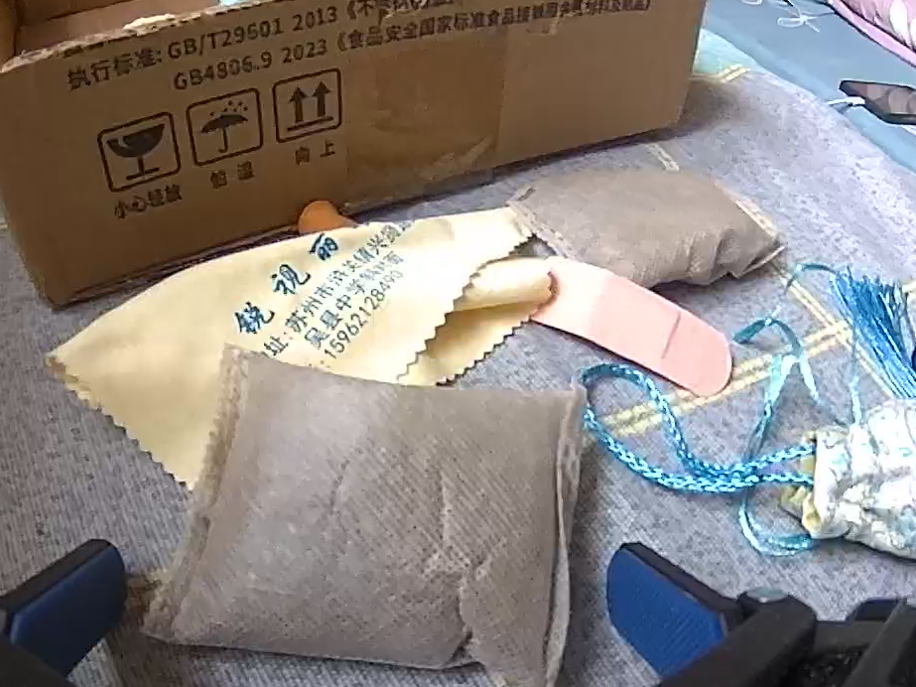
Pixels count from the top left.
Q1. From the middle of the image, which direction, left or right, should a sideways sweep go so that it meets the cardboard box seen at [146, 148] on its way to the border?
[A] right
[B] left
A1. [B] left

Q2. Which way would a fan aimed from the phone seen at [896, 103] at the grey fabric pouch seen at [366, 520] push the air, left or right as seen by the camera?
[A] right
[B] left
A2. [B] left

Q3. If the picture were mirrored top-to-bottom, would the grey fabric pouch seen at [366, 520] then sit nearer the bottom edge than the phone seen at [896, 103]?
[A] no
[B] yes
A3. [A] no

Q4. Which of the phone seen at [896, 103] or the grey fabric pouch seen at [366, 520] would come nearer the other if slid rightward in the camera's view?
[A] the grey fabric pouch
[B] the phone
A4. [A] the grey fabric pouch

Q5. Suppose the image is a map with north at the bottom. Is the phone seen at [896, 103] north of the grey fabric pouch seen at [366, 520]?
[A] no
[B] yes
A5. [A] no

